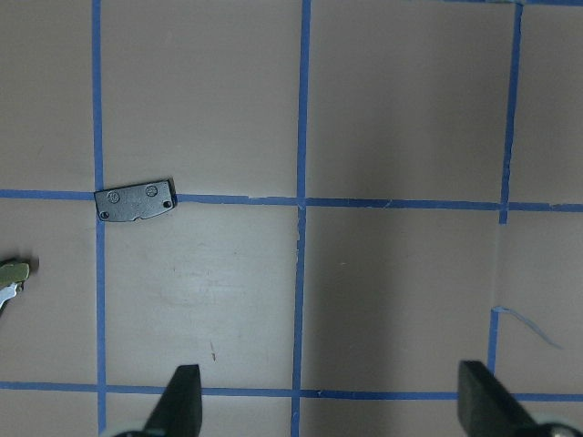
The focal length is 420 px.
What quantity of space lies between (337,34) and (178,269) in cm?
33.4

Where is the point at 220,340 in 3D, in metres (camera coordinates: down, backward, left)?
(0.147, -0.520, 0.090)

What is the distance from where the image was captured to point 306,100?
493 mm

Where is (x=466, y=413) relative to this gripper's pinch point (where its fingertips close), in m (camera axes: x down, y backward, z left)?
(0.006, 0.022, -0.044)

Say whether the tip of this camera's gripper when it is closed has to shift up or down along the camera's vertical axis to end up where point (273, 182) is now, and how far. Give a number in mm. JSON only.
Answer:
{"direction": "up", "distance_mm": 102}

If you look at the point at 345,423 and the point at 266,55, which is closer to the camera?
the point at 266,55

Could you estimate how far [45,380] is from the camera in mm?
523

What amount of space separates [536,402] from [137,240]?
1.757 ft

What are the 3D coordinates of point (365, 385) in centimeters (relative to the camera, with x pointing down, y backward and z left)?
(20.6, -52.6, -8.9)

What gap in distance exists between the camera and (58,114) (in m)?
0.492

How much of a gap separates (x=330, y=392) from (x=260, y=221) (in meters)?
0.231

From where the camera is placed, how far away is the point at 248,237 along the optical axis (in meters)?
0.508

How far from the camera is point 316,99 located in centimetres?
49.3

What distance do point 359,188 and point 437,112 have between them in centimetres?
12.7

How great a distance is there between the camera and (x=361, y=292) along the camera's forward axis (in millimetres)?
515

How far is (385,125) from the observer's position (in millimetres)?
496

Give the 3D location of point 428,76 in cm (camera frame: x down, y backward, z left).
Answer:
(-16.8, -49.1, -15.7)

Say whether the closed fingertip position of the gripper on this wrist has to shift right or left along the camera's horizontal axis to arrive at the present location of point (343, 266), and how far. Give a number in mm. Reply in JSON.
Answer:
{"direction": "right", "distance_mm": 48}

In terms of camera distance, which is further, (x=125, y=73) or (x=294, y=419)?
(x=294, y=419)

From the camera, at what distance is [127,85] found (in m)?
0.489

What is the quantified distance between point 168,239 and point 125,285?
78mm

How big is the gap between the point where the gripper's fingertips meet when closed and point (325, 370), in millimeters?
387

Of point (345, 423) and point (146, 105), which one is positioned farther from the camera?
point (345, 423)

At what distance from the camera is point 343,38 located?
0.486 m

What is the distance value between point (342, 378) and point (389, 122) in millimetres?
317
